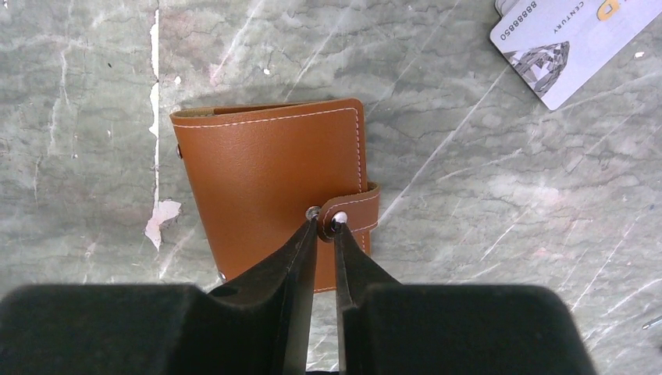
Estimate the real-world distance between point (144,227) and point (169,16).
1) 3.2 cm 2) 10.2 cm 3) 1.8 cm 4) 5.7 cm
2)
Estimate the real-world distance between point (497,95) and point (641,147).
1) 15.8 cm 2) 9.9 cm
2)
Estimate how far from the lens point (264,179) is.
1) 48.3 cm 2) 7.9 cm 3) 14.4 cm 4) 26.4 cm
3)
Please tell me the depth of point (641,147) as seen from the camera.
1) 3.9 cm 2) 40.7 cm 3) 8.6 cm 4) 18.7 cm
4)
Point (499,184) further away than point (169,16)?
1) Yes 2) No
1)
